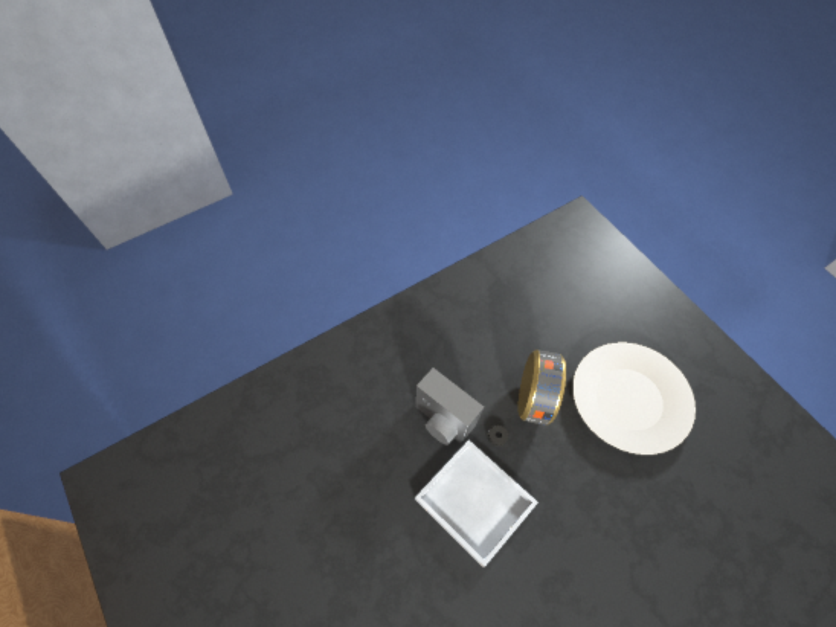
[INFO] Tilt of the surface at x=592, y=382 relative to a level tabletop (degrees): 22
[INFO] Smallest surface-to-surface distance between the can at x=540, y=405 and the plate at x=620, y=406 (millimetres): 27
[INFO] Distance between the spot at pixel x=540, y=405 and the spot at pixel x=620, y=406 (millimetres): 136
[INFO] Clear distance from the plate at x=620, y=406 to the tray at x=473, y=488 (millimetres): 110
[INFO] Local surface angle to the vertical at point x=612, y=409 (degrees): 89
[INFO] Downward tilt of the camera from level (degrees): 60
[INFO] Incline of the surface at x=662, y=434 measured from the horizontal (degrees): 21
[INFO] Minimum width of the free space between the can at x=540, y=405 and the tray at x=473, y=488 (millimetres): 60
